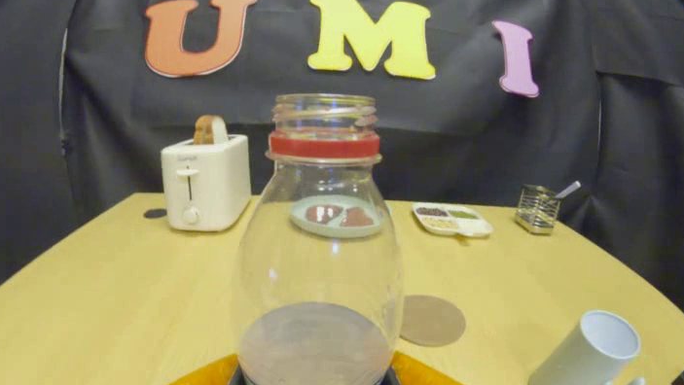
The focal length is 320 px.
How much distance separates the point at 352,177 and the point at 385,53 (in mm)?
883

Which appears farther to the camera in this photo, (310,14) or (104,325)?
(310,14)

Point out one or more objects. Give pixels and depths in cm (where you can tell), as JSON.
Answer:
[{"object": "red neck ring", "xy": [324, 148]}, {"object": "pale wooden table", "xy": [88, 310], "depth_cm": 26.2}]

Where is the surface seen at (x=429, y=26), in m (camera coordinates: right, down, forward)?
(0.283, -0.604, 0.845)

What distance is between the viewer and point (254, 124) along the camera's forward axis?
79.6 centimetres

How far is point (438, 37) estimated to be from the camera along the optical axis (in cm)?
85.4

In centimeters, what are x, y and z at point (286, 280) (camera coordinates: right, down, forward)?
(-1.6, 2.8, 8.6)

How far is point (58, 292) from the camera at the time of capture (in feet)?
0.92

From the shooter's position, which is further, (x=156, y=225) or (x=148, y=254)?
(x=156, y=225)

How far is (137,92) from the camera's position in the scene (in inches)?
28.12

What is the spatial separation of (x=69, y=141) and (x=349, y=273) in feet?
3.36

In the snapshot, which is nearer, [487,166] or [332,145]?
[332,145]

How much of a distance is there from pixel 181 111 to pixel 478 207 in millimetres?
843

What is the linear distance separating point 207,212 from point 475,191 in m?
0.81

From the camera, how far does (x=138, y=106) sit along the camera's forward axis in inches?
28.43

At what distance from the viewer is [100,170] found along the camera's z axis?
735 mm

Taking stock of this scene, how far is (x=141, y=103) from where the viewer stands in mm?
723

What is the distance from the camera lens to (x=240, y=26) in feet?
2.46
